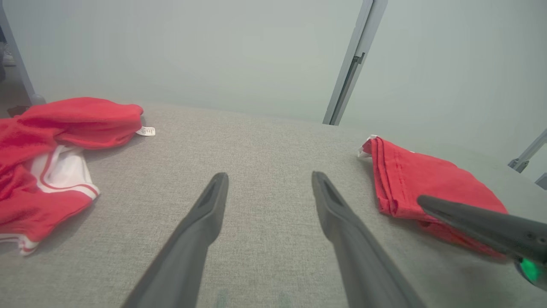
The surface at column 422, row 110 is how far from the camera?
77.9cm.
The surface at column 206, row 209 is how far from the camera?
8.0cm.
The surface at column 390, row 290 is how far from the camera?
5.2cm.
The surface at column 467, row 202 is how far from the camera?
23.4cm.
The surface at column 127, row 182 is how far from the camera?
22.2cm.
